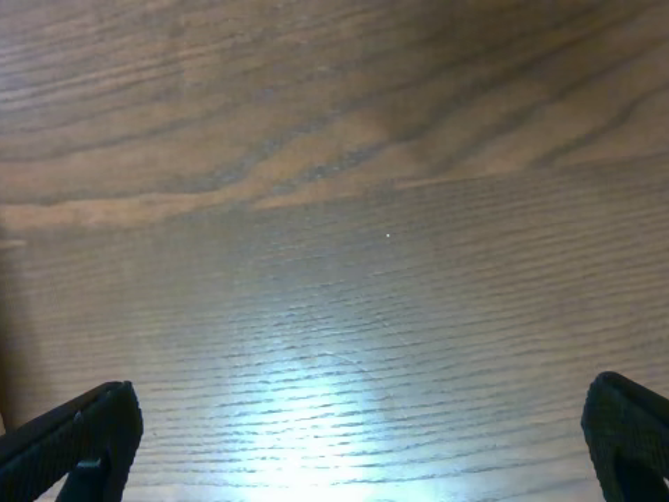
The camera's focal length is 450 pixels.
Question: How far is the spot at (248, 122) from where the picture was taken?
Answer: It's about 23.8 centimeters away.

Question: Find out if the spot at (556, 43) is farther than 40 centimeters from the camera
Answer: No

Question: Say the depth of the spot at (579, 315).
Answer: The spot at (579, 315) sits about 20.8 centimeters away.

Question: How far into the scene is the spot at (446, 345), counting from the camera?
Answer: Somewhere near 22.2 centimeters.

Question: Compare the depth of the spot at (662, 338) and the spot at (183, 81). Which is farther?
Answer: It would be the spot at (183, 81).

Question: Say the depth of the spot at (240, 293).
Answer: 24.4 centimeters or so.

